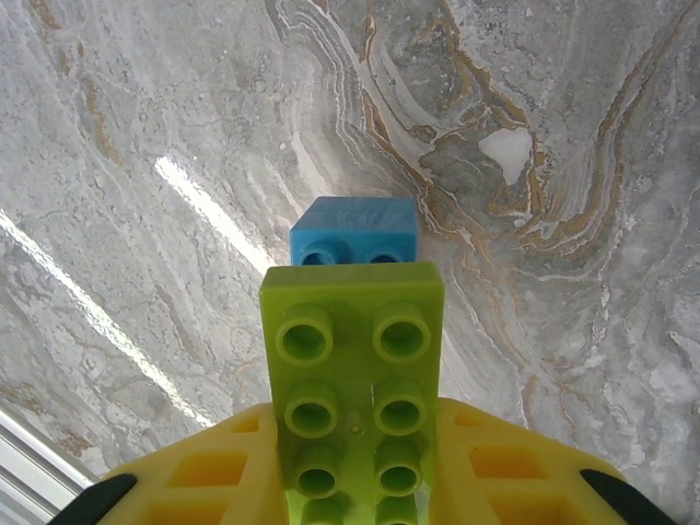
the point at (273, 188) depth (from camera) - 0.18 m
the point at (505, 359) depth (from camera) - 0.20 m
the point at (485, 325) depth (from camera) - 0.19 m
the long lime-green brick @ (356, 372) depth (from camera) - 0.08 m
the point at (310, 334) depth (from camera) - 0.08 m
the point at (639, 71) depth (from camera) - 0.15 m
